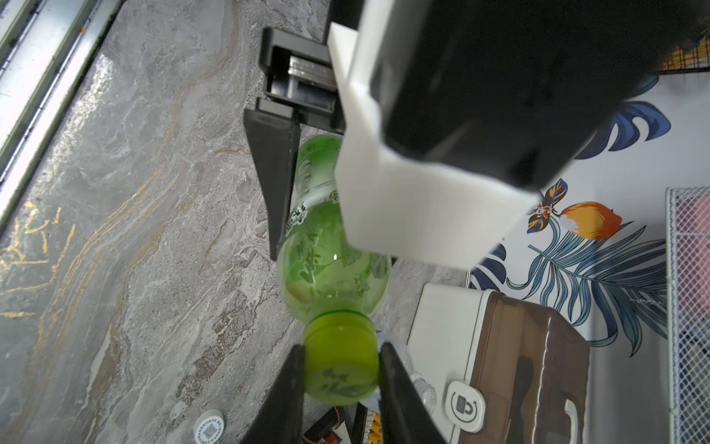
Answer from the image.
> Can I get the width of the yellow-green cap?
25 mm
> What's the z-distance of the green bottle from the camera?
100 mm
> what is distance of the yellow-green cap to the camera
85 mm
